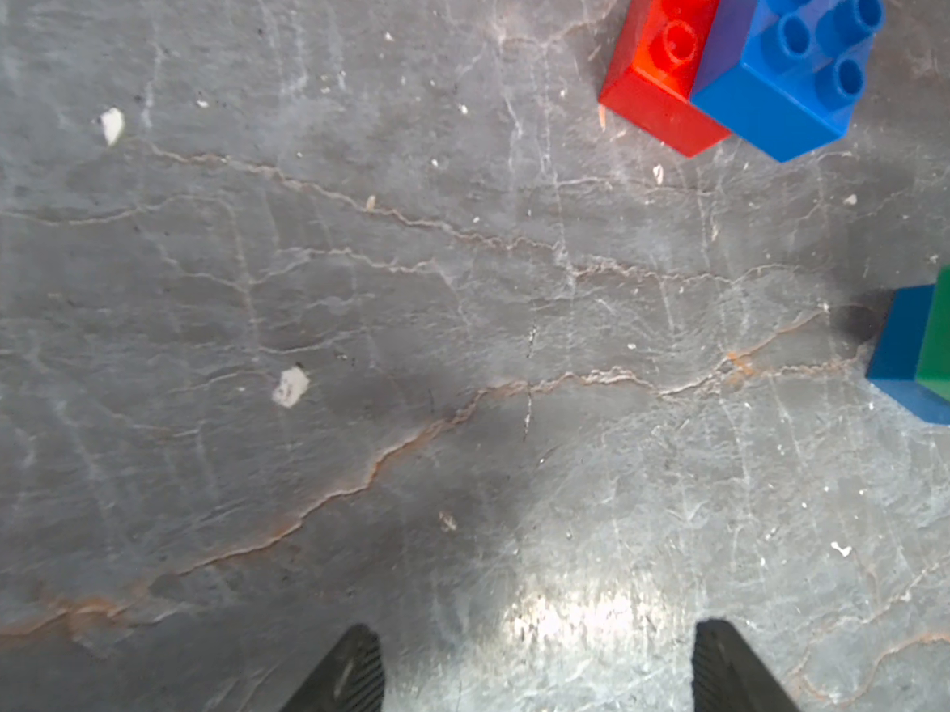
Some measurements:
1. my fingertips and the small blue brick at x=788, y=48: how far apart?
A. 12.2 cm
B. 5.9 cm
A. 12.2 cm
